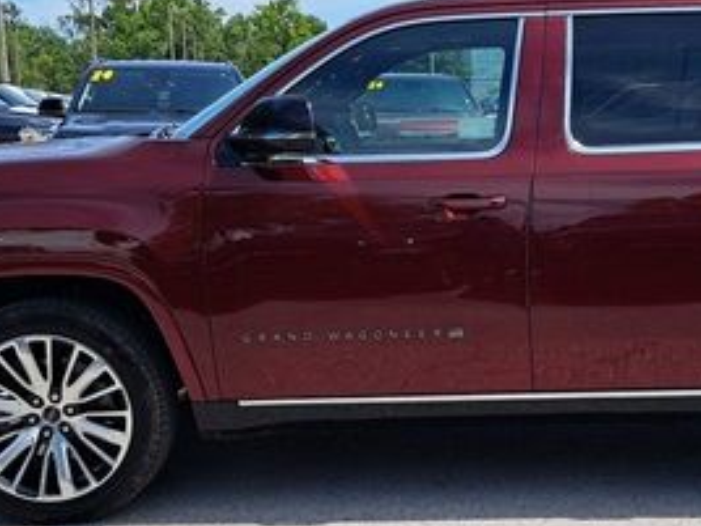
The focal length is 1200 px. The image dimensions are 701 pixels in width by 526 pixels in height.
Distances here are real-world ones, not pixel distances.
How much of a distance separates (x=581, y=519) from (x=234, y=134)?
190cm

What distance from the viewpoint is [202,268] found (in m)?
4.42

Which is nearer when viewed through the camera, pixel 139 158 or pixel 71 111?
pixel 139 158

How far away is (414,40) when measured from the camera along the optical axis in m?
4.51

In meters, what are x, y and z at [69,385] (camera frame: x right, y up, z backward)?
(-1.02, -0.45, -4.53)

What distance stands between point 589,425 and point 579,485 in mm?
810

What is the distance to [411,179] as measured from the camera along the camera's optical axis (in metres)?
4.35

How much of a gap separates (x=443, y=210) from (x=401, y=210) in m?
0.15

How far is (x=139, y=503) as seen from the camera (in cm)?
479

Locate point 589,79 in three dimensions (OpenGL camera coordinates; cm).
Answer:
(89, 68, -441)

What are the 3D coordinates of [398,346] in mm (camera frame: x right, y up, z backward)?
(180, -308, -4402)

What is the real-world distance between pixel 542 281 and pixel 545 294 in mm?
50

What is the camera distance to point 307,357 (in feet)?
14.6

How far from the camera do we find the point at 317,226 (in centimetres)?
436

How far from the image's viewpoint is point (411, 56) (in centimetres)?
453

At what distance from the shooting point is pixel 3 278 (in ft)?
14.9

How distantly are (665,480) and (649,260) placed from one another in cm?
104

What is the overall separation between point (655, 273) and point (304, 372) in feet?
4.39

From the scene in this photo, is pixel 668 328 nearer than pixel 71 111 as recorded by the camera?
Yes

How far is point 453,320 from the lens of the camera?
4.37 m
